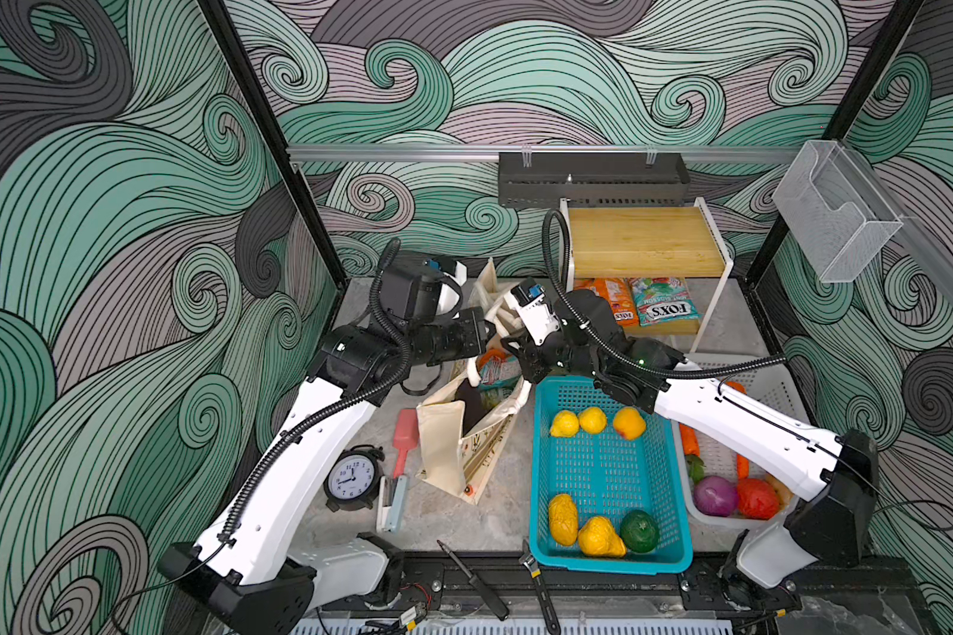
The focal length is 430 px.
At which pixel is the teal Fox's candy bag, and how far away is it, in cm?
(659, 299), 93.0 cm
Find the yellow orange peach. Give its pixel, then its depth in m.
(629, 423), 0.903 m
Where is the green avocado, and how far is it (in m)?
(638, 529), 0.761 m
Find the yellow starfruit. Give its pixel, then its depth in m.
(564, 519), 0.777 m
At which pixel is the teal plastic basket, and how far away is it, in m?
(652, 462), 0.863 m
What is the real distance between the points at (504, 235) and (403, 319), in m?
0.734
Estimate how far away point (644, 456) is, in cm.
89.3
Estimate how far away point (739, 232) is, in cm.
117.1
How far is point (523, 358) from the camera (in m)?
0.621
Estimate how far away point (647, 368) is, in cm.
51.5
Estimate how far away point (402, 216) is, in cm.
112.3
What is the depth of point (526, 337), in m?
0.645
